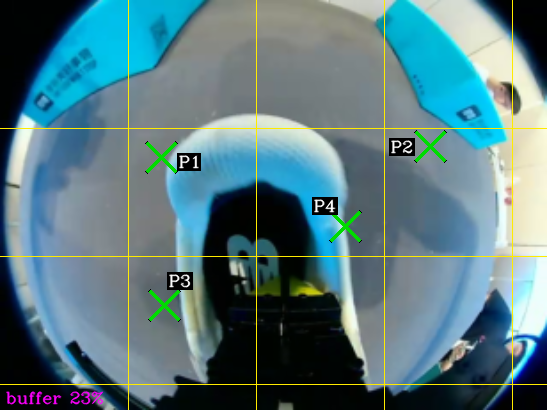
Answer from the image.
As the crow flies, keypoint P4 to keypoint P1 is 18.4 cm.
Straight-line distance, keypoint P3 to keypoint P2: 40.8 cm.
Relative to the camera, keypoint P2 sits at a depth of 20.9 cm.
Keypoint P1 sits 13.0 cm from the camera.
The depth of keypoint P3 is 12.4 cm.
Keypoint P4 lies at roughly 16.5 cm from the camera.
